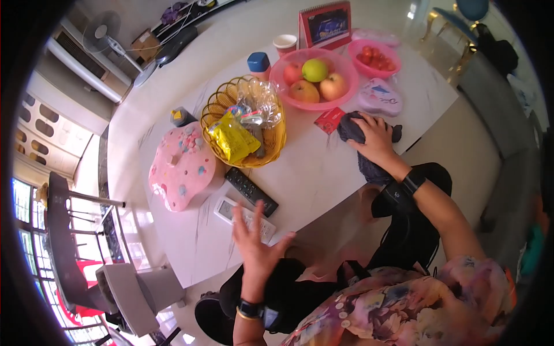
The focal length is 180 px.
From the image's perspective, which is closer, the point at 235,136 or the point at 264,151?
the point at 235,136

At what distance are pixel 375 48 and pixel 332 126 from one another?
14.11 inches

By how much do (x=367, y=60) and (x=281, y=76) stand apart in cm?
27.8

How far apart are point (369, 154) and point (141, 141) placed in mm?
785

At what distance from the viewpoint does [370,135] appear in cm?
35.1

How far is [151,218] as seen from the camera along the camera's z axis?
444 millimetres

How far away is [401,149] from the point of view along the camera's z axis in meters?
0.388

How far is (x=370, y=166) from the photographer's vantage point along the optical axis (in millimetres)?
372

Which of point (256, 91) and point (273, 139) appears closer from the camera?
point (256, 91)

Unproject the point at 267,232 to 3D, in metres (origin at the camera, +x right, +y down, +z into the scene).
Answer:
(-0.035, 0.130, 0.367)

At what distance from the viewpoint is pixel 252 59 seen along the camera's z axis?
40.9 cm

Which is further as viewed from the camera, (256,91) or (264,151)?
(264,151)

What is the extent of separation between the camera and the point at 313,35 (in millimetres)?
410

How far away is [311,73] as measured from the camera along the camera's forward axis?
1.208ft

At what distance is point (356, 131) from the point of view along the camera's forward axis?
0.367 m

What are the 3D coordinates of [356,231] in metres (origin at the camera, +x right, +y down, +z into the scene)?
(0.303, 0.246, 0.676)

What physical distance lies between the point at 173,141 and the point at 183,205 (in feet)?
0.568

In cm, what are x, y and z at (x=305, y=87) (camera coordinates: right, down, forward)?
(5.3, -20.6, 39.2)

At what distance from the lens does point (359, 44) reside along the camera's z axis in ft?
1.443

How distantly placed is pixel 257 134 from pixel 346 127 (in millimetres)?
210

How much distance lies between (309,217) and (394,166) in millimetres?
219
